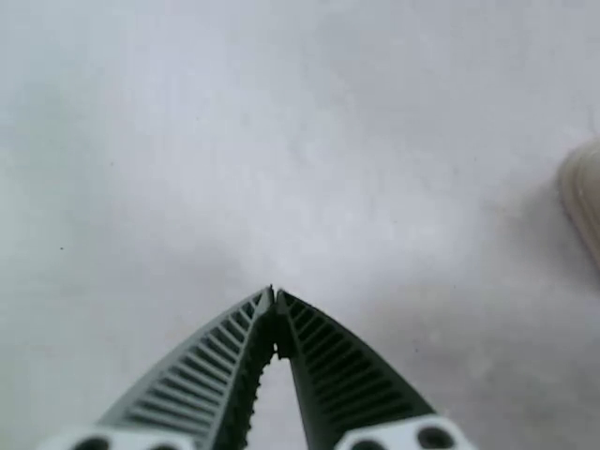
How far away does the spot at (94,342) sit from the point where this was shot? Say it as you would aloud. Fifteen centimetres.
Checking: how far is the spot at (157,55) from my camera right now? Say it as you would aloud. Sixteen centimetres.
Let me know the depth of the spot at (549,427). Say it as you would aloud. Fourteen centimetres.
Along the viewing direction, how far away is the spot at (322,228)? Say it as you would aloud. Fifteen centimetres.
